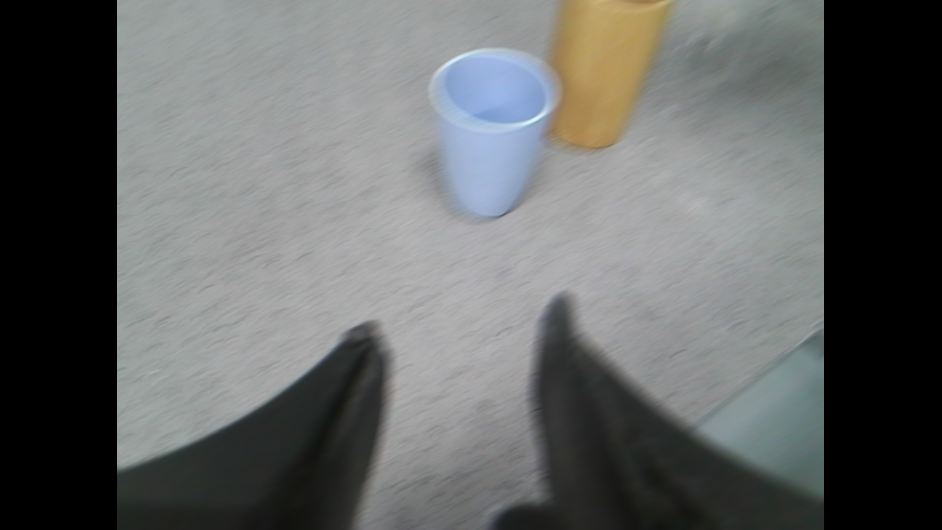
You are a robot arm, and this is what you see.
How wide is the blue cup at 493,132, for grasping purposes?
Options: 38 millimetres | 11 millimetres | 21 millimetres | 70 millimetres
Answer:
70 millimetres
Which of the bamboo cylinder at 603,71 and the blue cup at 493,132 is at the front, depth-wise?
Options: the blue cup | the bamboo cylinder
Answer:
the blue cup
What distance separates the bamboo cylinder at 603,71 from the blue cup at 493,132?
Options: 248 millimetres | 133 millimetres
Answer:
133 millimetres
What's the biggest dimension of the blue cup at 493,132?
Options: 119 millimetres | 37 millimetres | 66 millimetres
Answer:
119 millimetres
